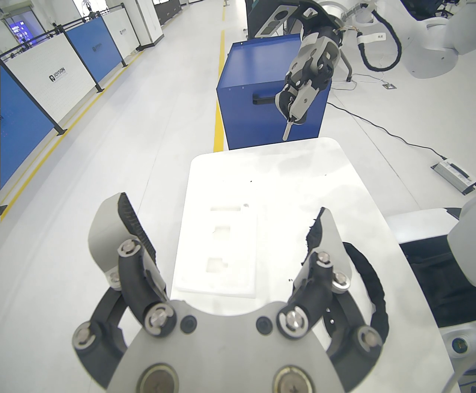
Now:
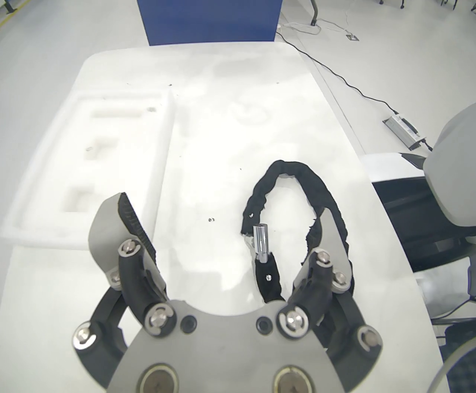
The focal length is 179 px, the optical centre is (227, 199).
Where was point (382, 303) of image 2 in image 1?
[411, 343]
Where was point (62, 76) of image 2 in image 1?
[147, 147]
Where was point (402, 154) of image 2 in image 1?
[447, 209]
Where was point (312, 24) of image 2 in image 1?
[347, 80]
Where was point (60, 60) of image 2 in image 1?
[144, 134]
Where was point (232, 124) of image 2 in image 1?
[296, 210]
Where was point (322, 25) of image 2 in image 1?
[357, 79]
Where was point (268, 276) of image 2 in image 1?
[331, 320]
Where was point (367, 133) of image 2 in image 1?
[416, 180]
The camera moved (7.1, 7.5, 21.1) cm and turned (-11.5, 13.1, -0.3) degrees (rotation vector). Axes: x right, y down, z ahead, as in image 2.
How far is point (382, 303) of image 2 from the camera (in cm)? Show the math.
In image 1: (411, 343)
Lens distortion: too large to triangulate
Estimated depth ≈ 22.6 cm
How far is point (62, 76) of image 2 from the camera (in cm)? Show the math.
In image 1: (147, 147)
Lens distortion: too large to triangulate
Estimated depth ≈ 134.3 cm
